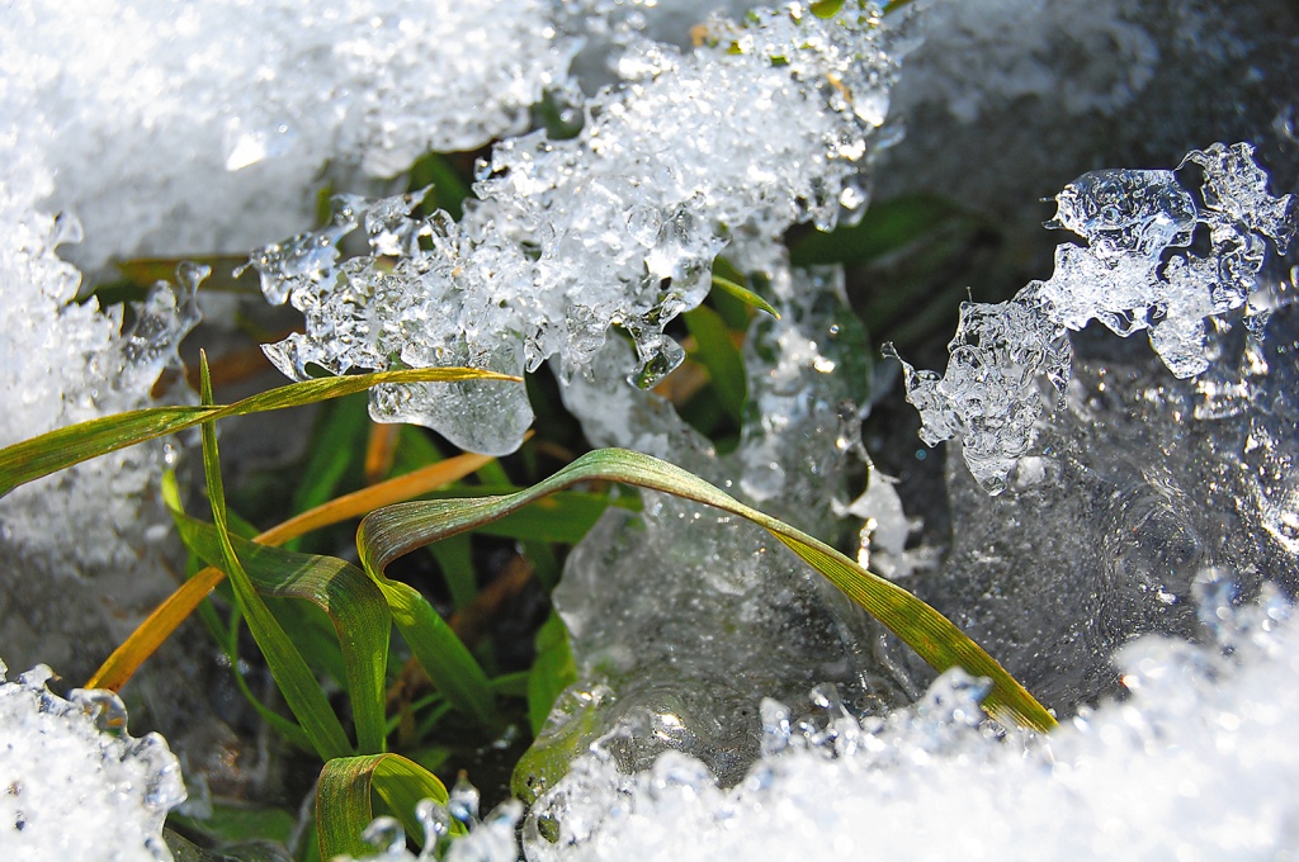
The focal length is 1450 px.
The range from the camera to the curved grass blade at (689, 486) is 18.4 cm.
The point at (289, 58) is at a depth of 23.1 cm.
The point at (711, 138) sits 21.5 cm from the camera.
The depth of the point at (107, 558) is 22.4 cm.
The range from the camera to the point at (801, 135) is 21.9 cm.
